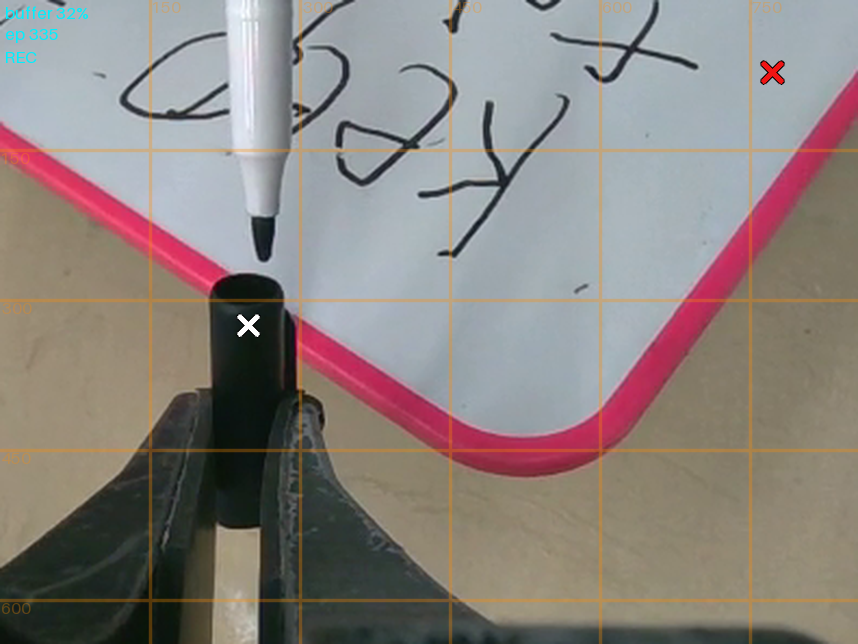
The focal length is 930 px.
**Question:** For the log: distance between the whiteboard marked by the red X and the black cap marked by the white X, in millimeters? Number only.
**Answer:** 160

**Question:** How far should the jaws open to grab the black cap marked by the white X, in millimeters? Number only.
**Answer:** 10

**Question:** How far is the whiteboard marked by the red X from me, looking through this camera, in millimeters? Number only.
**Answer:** 221

